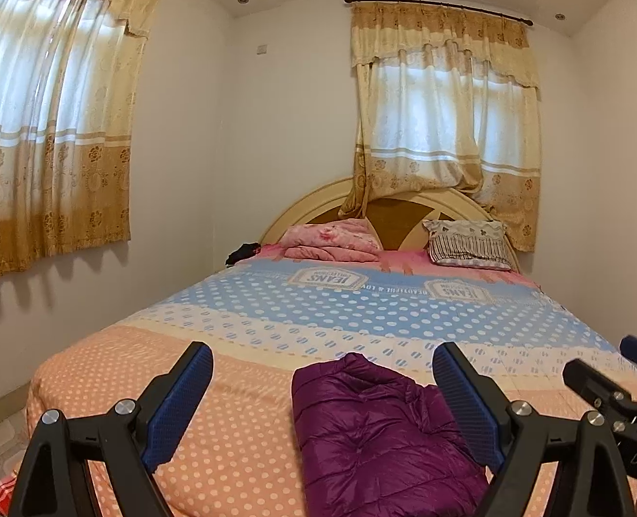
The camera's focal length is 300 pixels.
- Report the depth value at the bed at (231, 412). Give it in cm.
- 44.3 cm
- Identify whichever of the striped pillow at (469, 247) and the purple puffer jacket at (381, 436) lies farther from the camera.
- The striped pillow
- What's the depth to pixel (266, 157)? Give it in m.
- 2.165 m
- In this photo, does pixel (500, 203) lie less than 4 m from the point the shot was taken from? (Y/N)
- Y
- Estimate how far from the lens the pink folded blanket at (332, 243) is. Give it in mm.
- 1639 mm
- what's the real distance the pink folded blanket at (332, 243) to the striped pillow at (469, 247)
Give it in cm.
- 84.4 cm
